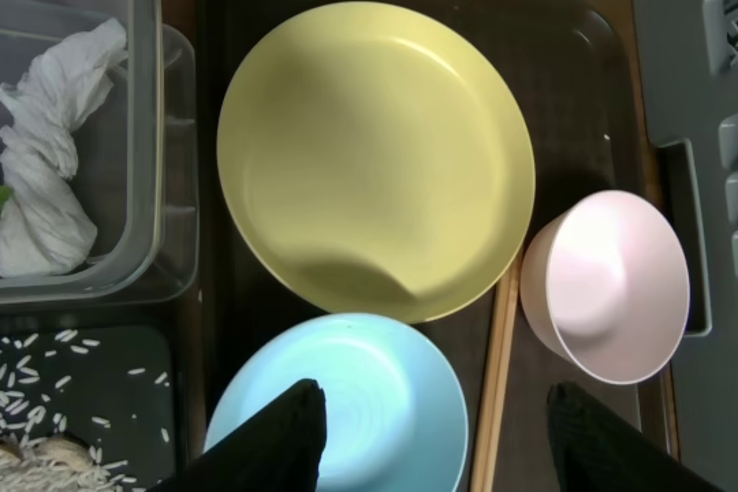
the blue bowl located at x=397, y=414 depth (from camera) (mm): 258
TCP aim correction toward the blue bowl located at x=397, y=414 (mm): 22 left / 129 down
